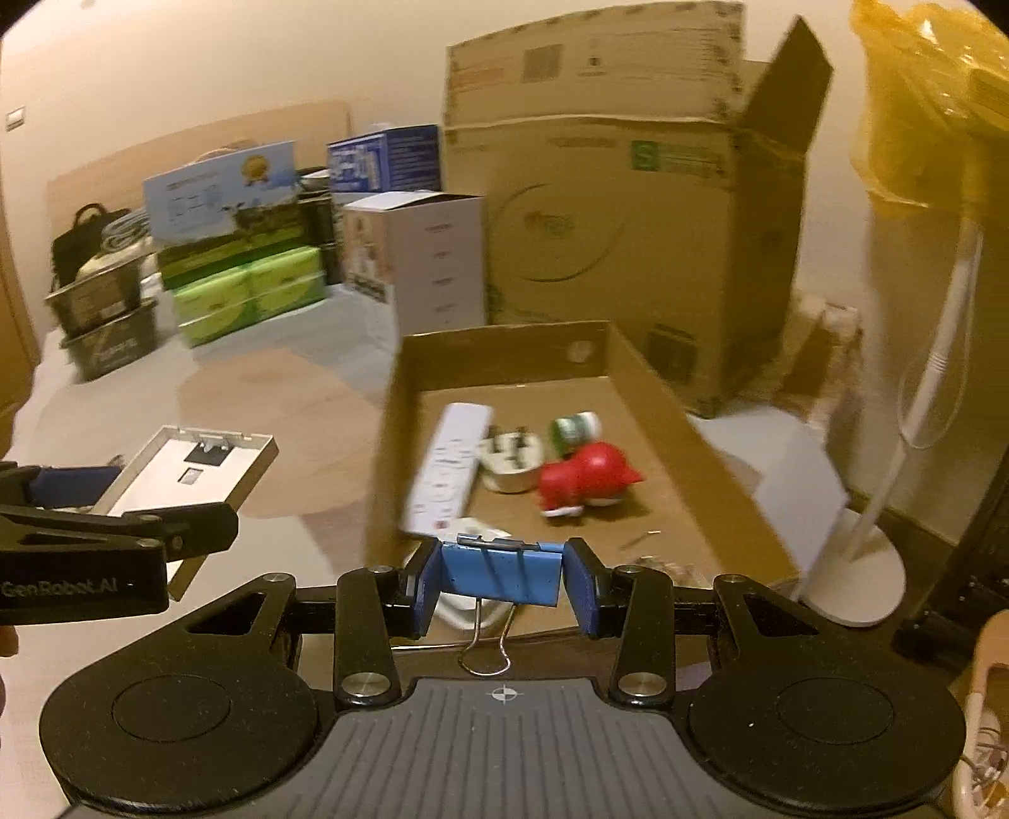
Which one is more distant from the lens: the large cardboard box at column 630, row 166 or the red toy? The large cardboard box
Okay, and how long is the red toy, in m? About 0.065 metres
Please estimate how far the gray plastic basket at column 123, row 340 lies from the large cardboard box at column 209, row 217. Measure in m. About 0.254 metres
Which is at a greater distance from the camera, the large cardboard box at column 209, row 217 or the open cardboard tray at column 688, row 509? The large cardboard box
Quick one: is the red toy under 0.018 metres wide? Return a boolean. False
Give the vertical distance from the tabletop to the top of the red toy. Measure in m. About 0.044 metres
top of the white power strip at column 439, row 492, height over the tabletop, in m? About 0.021 metres
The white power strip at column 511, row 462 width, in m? About 0.047 metres
